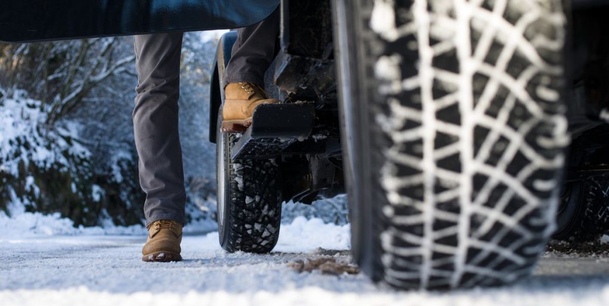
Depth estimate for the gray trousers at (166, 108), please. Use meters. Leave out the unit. 2.743
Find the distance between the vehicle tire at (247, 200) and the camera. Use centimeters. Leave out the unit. 295.7
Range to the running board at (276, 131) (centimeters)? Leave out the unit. 224.3
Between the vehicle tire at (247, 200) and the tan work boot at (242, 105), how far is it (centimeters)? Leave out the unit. 54.1
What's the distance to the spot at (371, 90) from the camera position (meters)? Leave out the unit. 1.639
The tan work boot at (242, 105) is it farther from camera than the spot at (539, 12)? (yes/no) Yes
